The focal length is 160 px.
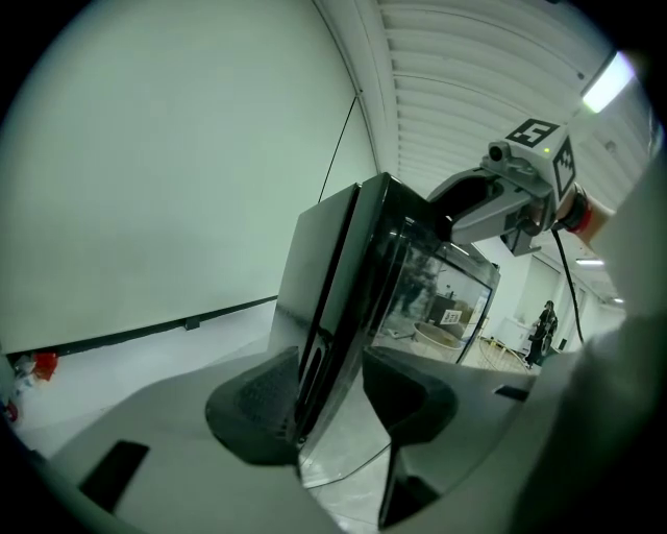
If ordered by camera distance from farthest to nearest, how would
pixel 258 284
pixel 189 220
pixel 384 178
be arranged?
pixel 258 284, pixel 189 220, pixel 384 178

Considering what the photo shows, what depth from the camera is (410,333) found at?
0.15 metres

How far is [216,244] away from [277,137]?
64.6 centimetres

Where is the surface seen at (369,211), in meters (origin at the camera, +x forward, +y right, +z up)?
(0.111, 0.028, 0.043)

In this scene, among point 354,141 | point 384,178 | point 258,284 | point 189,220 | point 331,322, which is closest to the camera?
point 384,178

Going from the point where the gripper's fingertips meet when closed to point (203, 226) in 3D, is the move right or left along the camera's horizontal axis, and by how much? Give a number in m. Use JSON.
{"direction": "left", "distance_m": 0.545}

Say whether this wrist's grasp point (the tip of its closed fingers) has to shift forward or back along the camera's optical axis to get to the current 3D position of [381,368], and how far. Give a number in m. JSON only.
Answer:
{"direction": "back", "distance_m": 0.036}

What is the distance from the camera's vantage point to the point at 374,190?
0.11 meters

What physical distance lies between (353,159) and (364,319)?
6.470 feet

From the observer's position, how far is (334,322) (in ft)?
0.41

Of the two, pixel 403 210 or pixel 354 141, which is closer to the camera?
pixel 403 210

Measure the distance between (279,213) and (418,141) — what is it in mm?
2483

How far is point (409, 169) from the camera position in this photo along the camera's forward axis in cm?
269.1

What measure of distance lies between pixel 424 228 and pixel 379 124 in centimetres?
234.8

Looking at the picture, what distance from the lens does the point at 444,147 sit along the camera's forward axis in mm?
1700

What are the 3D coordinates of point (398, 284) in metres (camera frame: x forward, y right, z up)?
(0.124, 0.055, -0.013)

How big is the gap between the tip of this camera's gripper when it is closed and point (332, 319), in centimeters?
2.0

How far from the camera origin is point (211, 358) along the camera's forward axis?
553 mm

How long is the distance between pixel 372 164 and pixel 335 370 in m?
2.87

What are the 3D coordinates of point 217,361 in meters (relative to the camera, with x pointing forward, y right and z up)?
(0.553, -0.510, -0.414)

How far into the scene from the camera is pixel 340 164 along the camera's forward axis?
1368mm

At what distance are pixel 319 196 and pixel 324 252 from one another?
1236 millimetres

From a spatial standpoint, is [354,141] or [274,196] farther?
[354,141]

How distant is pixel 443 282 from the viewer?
0.507ft

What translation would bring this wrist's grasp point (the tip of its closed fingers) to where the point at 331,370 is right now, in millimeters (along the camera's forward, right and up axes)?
(13, -8, -35)

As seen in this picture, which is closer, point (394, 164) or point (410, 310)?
point (410, 310)

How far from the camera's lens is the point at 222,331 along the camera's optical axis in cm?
73.9
